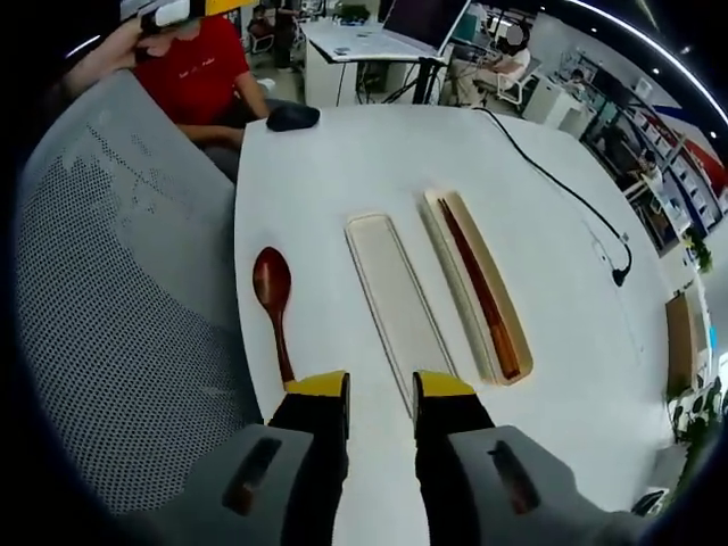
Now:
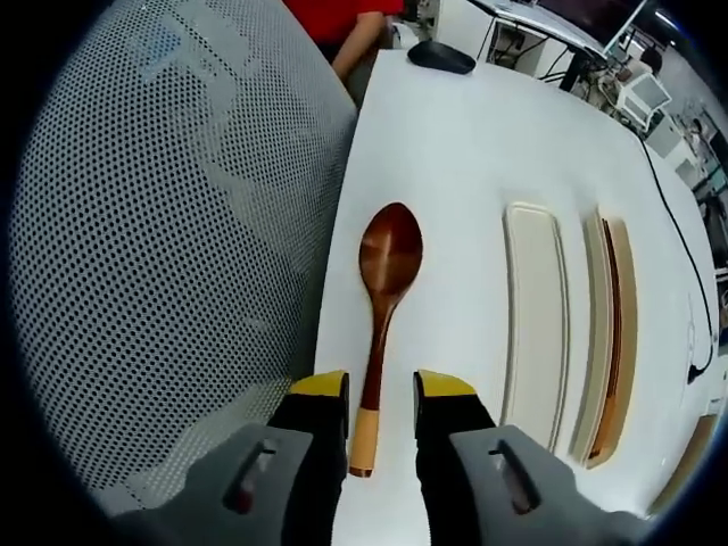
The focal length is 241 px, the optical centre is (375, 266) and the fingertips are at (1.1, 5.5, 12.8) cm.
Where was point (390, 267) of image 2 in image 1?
[271, 290]
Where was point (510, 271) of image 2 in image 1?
[356, 268]
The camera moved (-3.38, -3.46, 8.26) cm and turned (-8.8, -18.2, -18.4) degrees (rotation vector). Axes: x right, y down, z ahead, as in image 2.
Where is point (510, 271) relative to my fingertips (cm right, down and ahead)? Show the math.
In image 1: (356, 268)
Lens distortion: too large to triangulate
Depth by eye ≈ 15.7 cm
Right of the camera ≈ 9.8 cm
Down from the camera ≈ 0.3 cm
From the fingertips = (right, down, depth) - fingertips = (9.8, 0.3, 15.7) - (1.1, 5.5, 12.8) = (8.7, -5.2, 2.9) cm
Would the fingertips close on that exact spot? no
